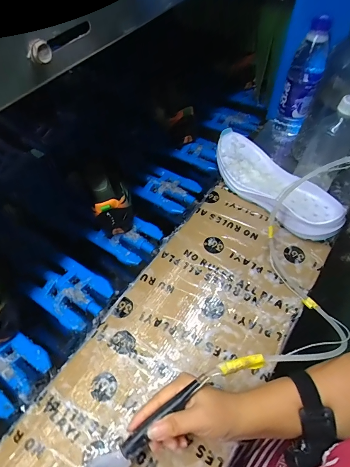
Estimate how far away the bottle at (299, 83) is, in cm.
59.3
